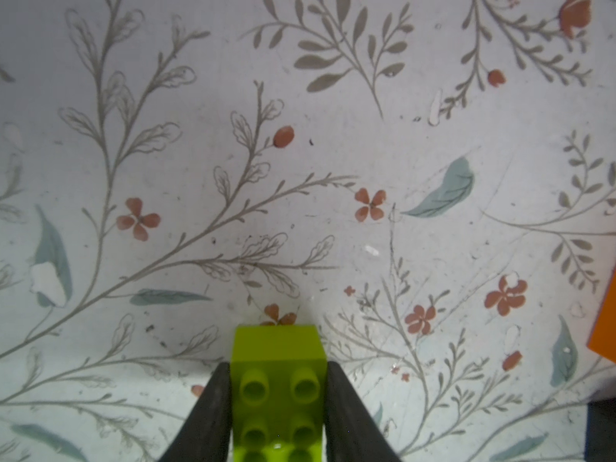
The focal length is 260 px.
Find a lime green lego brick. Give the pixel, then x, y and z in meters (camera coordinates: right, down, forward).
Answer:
(277,345), at (-0.011, 0.036, 0.087)

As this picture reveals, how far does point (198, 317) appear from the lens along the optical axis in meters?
0.092

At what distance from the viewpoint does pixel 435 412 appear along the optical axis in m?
0.115

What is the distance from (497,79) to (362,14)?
49 mm

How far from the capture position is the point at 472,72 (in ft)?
0.296

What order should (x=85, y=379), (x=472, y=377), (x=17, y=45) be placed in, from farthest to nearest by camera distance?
(x=472, y=377) → (x=85, y=379) → (x=17, y=45)

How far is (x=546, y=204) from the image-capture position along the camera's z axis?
10.3cm

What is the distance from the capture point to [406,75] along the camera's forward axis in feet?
0.286

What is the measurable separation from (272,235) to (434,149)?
0.204ft

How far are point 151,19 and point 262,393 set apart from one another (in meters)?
0.113

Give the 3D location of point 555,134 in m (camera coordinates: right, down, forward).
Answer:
(0.084, -0.031, 0.098)

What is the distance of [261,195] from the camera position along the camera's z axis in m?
0.088

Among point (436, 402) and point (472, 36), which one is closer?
point (472, 36)

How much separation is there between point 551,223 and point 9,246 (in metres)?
0.193

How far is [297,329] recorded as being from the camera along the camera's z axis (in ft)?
0.312

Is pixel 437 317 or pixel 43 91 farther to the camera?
pixel 437 317

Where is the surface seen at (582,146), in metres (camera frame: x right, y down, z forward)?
(0.095, -0.028, 0.101)

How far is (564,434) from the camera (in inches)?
4.93
